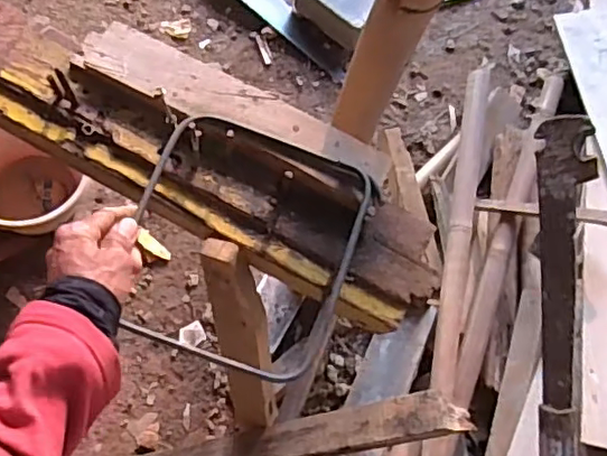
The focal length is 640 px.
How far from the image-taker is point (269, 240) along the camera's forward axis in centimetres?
61.5

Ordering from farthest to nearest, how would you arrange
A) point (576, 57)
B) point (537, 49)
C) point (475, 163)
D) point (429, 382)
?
point (537, 49) > point (576, 57) > point (475, 163) > point (429, 382)

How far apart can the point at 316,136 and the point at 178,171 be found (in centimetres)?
13.9

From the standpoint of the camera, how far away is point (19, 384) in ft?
1.25

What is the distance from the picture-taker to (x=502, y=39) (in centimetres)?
185.2

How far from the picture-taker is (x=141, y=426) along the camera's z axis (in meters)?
1.33

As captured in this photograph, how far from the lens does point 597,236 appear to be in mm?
1388

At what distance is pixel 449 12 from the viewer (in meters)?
1.87

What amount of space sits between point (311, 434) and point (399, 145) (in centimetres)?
74.9

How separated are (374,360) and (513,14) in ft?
3.70

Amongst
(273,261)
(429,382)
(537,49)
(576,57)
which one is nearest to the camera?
(273,261)

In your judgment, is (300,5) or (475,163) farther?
(300,5)

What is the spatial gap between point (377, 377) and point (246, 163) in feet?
2.90

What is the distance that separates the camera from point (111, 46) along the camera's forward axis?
651 millimetres

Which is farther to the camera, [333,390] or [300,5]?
[300,5]

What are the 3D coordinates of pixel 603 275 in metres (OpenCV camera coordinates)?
(0.597, 0.094, 1.329)

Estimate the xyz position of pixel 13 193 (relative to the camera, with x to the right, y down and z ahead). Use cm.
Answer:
(-66.5, -8.0, 143.3)

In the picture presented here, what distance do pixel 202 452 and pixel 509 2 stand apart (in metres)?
1.55

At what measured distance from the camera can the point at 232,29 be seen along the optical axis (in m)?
1.75

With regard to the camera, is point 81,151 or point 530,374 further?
point 530,374

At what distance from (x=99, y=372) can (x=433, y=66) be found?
1540 millimetres

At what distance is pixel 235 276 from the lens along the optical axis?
629mm

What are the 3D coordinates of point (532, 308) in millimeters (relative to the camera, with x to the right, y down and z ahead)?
(494, 175, 1427)
